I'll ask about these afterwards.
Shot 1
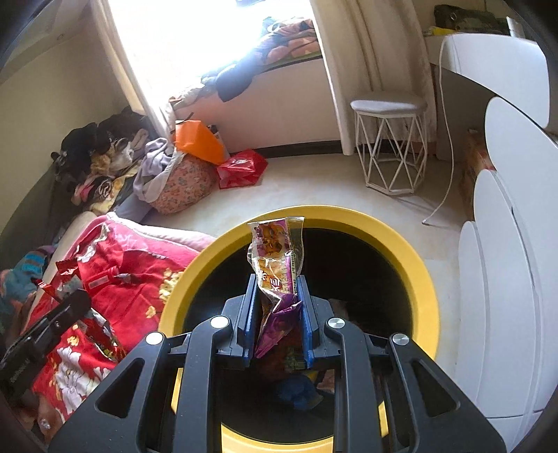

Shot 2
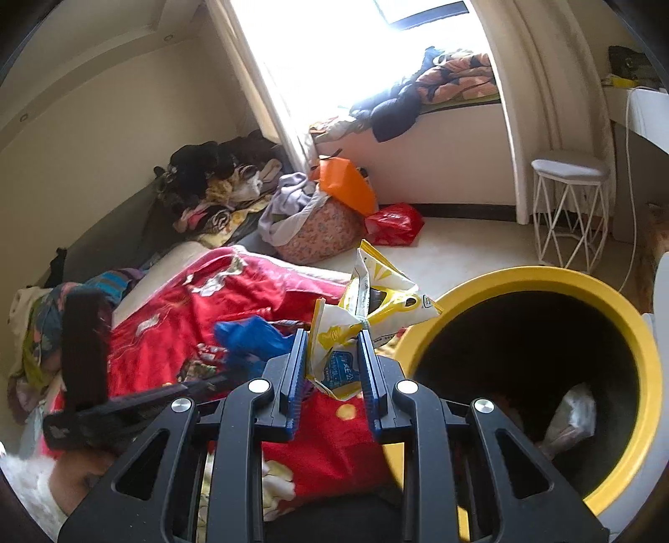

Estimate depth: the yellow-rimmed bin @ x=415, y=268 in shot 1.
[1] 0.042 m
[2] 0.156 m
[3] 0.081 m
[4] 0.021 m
2

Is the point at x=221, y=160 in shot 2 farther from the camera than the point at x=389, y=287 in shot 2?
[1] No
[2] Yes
2

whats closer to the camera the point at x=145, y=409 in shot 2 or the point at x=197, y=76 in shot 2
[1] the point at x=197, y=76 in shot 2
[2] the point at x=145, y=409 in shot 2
2

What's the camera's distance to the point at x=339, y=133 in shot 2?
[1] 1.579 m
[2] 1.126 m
1

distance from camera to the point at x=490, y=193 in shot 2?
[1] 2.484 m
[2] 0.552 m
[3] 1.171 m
3

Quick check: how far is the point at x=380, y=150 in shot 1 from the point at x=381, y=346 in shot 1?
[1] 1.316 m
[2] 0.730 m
1

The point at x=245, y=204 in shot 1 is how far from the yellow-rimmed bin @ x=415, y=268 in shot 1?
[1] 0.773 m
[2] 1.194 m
2

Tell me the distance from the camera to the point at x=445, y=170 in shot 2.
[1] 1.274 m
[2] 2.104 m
1

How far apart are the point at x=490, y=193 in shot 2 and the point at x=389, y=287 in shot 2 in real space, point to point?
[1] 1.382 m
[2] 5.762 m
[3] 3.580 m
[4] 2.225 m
1

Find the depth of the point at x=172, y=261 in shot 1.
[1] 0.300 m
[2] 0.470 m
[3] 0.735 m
1

